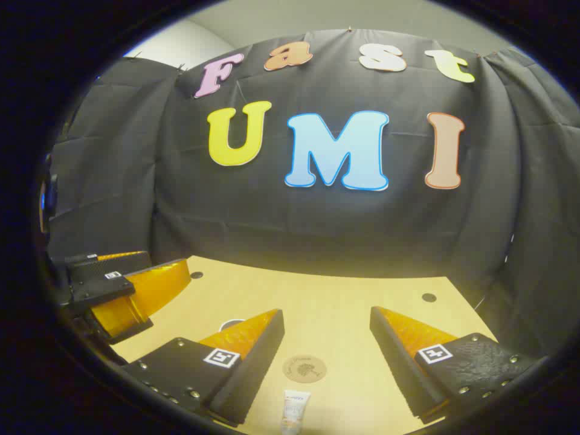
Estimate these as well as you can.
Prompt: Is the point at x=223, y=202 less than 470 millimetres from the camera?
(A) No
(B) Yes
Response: A

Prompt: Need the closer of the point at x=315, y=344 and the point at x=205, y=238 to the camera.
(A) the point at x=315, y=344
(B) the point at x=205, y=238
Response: A

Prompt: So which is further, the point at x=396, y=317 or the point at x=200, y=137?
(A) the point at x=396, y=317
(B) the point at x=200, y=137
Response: B

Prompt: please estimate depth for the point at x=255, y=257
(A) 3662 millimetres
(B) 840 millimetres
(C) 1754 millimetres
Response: B

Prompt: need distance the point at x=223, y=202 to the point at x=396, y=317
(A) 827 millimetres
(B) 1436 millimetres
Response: A

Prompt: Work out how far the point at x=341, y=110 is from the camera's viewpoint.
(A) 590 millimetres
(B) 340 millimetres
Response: A

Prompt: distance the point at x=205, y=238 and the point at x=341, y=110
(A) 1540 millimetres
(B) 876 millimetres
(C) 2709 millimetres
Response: B

